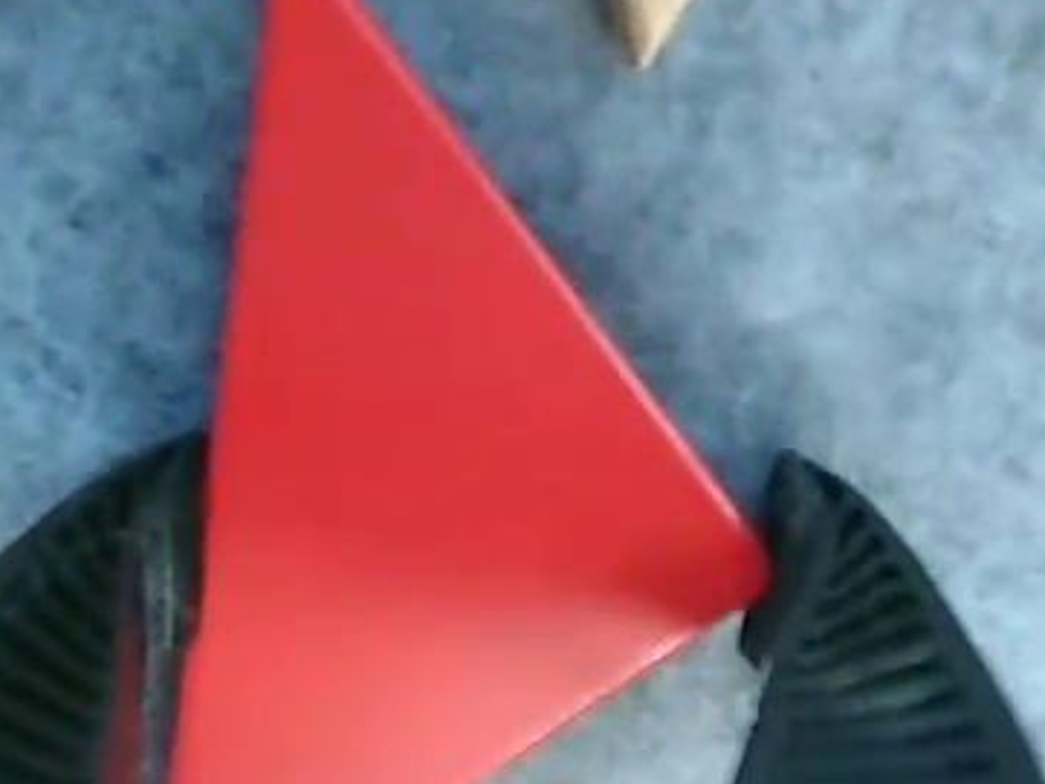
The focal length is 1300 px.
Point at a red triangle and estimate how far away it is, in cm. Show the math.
Pixel: (467, 530)
Opposite edges: (214, 427), (717, 486)
Apparent size = sqrt((717 - 214)^2 + (486 - 427)^2) = 506 px
Actual size: about 4.1 cm
Distance = focal length * actual size / apparent size = 1300 * 4.1 / 506 = 10.5 cm
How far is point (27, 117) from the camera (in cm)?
11.0
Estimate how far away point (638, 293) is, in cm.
11.5
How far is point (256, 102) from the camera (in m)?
0.10
